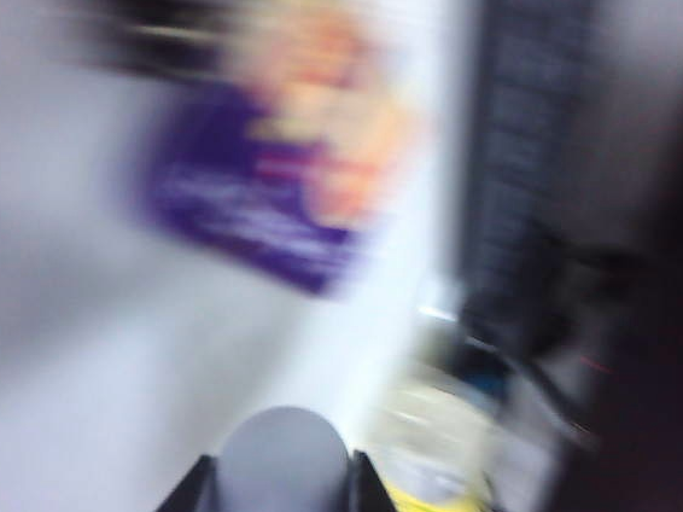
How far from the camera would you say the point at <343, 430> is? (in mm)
The depth is 252 millimeters.
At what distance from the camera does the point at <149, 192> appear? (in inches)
I'd estimate 3.9 inches.
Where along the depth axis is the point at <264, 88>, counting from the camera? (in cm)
Looks like 11.0 centimeters.
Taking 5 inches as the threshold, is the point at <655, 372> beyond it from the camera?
Yes.
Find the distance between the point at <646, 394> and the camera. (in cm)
Close to 30.5 centimeters.
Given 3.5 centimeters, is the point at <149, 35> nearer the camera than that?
No.
